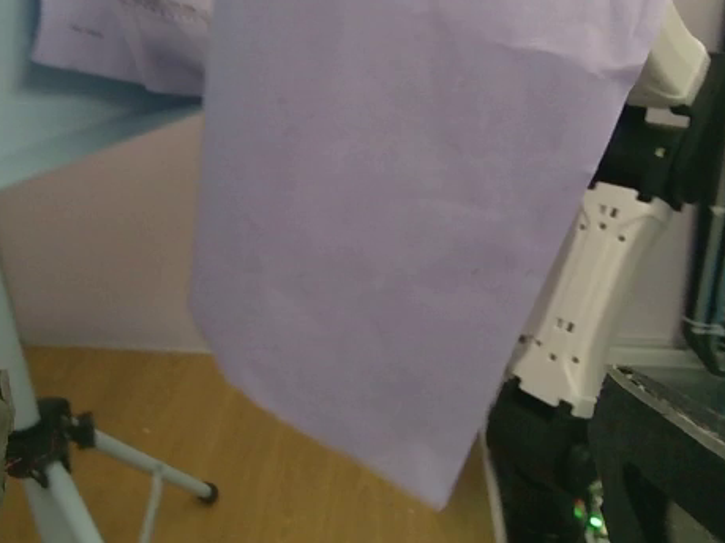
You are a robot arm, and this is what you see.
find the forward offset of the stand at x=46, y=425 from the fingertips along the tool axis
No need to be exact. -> 0.19 metres
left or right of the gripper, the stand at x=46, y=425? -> Left
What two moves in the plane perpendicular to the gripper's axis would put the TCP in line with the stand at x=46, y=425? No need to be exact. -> 0.14 metres to the left, 0.21 metres down
